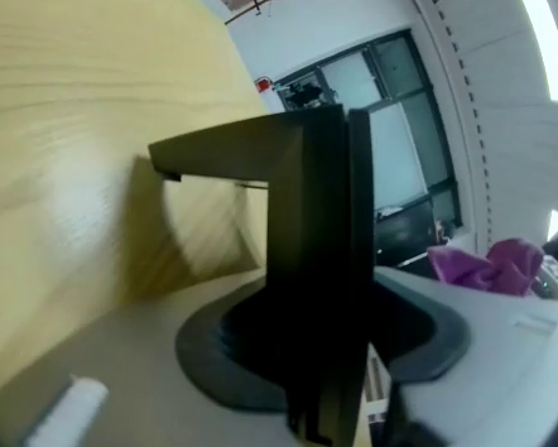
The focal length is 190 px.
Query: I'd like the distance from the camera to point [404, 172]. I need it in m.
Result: approximately 2.34 meters
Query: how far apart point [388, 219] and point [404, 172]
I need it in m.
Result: approximately 2.03 meters
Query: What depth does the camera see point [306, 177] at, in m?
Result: approximately 0.07 meters
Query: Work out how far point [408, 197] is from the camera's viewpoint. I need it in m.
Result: approximately 2.52 meters
